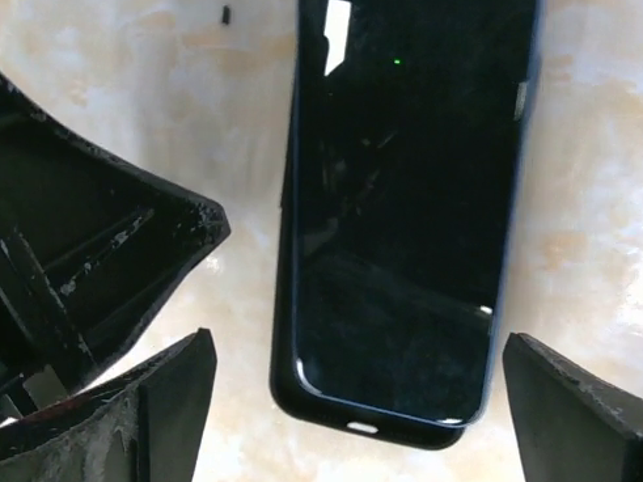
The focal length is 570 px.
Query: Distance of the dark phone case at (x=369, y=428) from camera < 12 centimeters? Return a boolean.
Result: false
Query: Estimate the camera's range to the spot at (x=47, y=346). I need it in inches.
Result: about 5.3 inches
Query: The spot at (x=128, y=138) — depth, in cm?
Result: about 22.3 centimeters
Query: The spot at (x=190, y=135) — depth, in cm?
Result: about 21.5 centimeters
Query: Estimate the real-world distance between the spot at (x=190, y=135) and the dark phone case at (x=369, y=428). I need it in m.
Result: about 0.127 meters
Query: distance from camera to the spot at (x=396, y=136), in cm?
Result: about 18.5 centimeters
